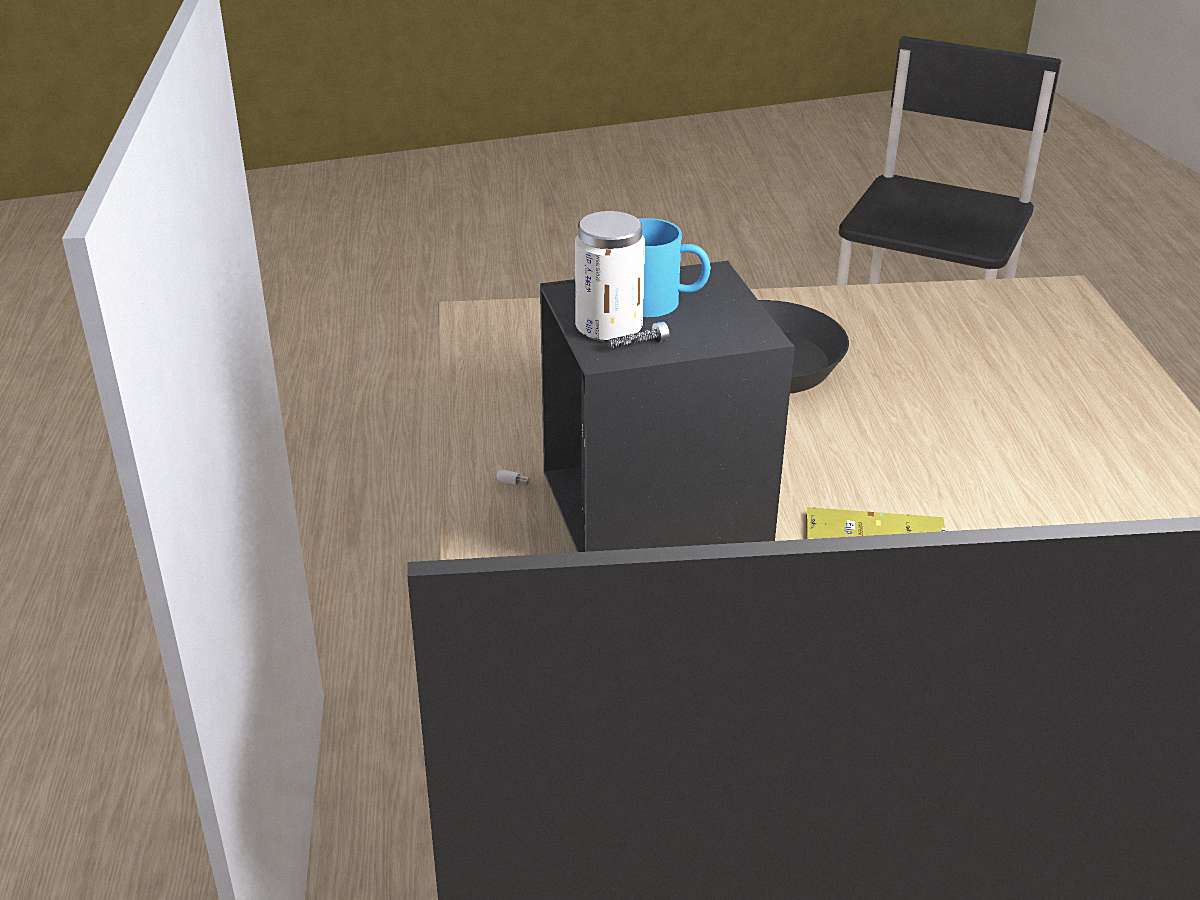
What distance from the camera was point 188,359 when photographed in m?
1.648

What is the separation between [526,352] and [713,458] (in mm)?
583

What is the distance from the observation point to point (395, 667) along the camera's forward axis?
112.53 inches

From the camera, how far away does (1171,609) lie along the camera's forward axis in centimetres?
131.9

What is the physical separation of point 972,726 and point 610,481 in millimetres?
502

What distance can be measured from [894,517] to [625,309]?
1.585 feet

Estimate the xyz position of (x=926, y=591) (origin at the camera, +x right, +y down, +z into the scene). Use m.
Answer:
(0.305, 0.132, 1.273)

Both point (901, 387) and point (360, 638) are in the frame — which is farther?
point (360, 638)

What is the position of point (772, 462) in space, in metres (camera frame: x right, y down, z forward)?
(0.213, 0.015, 1.679)

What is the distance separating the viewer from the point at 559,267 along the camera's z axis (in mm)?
4374

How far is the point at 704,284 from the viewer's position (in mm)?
1649

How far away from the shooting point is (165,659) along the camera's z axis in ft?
5.002

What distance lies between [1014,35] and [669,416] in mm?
4841

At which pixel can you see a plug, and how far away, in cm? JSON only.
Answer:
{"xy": [512, 478], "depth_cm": 184.9}

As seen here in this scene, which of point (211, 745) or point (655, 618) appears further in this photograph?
point (211, 745)

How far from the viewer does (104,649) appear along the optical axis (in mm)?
2897

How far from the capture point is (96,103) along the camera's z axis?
4693 millimetres
